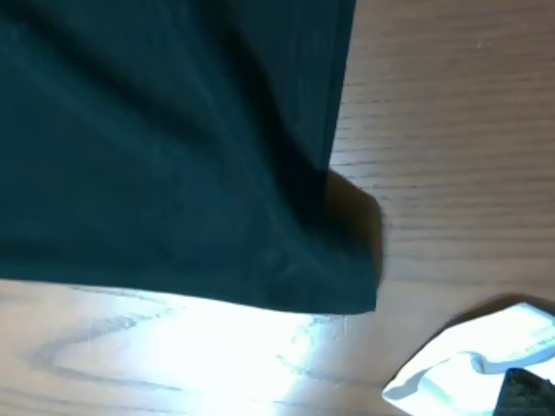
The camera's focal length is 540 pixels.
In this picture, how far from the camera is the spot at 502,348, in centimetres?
25.9 cm
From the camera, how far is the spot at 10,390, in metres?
0.323 m
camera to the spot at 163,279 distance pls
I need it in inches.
10.7 in
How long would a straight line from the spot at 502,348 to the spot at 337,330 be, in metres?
0.077 m
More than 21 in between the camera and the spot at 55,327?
no
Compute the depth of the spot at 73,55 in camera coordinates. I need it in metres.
0.224 m
